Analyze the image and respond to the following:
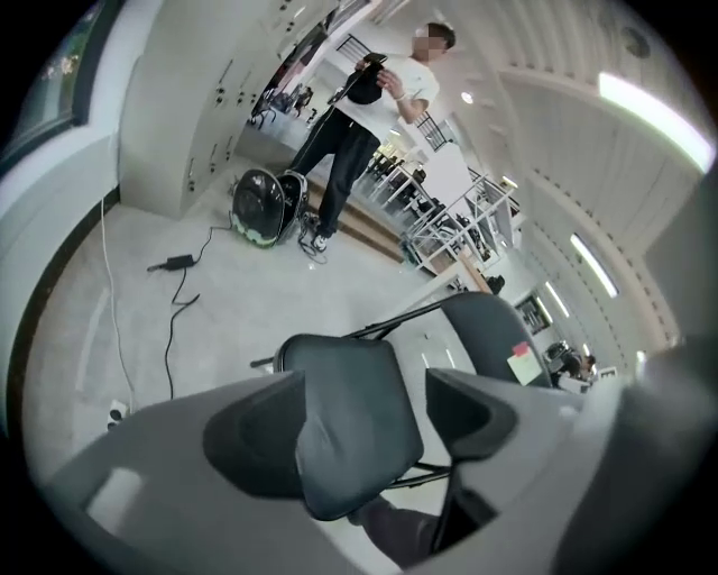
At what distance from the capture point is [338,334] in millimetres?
957

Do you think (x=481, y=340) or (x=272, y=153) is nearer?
(x=481, y=340)

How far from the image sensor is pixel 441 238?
8.428 feet

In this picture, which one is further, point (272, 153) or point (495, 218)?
point (495, 218)

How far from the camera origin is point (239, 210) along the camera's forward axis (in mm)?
695

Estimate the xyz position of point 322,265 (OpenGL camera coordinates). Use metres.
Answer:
(-0.302, 0.160, -1.208)

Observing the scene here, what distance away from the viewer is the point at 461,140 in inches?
209.85

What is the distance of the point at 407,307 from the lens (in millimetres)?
863

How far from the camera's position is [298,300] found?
2.949ft

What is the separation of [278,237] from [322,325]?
23.15 inches

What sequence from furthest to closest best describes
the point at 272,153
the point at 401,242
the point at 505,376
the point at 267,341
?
the point at 401,242 → the point at 272,153 → the point at 267,341 → the point at 505,376

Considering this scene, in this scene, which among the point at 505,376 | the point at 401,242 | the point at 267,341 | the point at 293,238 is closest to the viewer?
the point at 505,376

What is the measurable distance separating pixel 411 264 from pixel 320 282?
2.03 metres

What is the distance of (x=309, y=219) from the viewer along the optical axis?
51.32 inches

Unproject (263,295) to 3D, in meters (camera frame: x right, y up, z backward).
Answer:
(-0.495, -0.041, -0.759)

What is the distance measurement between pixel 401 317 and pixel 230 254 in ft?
2.88

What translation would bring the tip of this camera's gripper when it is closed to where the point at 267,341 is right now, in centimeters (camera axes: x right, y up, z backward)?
(-42.4, -18.2, -54.6)

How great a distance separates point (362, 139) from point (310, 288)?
0.93 meters

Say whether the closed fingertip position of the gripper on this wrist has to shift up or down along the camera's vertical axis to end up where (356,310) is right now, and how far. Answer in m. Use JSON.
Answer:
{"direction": "down", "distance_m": 0.109}

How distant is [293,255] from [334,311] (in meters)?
0.46

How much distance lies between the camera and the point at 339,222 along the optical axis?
1636 mm

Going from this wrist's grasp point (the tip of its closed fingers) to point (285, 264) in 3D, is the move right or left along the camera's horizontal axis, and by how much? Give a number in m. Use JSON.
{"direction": "left", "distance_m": 0.485}

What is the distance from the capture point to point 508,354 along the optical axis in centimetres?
34.1

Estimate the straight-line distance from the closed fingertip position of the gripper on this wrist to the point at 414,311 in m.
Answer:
0.40

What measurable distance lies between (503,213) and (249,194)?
3510 millimetres

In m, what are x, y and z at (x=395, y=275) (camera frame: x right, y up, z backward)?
(0.383, 0.144, -2.029)

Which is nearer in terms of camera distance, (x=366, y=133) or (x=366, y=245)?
(x=366, y=133)
